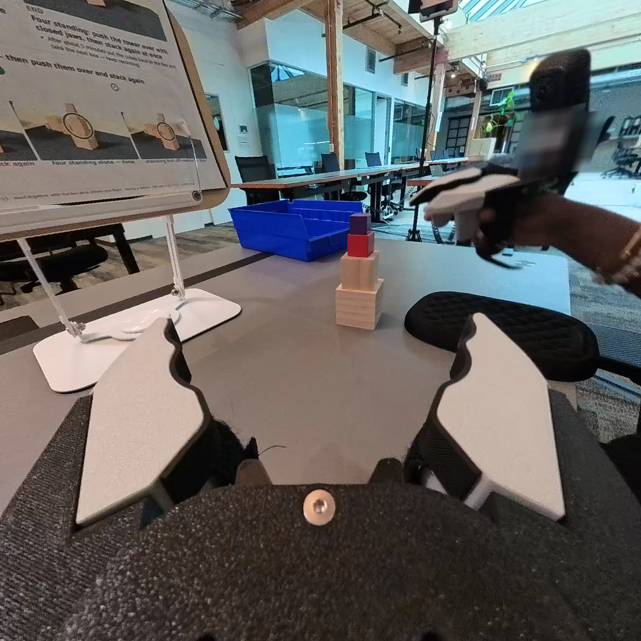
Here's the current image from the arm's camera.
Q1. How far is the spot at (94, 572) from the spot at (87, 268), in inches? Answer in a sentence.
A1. The segment joining the spot at (94, 572) and the spot at (87, 268) has a length of 92.6 inches.

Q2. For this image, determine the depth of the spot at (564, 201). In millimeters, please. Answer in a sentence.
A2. The camera sees the spot at (564, 201) at a depth of 288 millimeters.

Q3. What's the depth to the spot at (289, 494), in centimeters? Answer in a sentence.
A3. From the viewpoint of this photo, the spot at (289, 494) is 5.2 centimeters away.

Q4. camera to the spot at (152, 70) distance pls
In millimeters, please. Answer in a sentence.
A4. From the viewpoint of this photo, the spot at (152, 70) is 312 millimeters away.

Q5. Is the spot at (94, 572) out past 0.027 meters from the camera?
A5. Yes.

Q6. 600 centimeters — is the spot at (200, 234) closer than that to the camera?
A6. Yes.

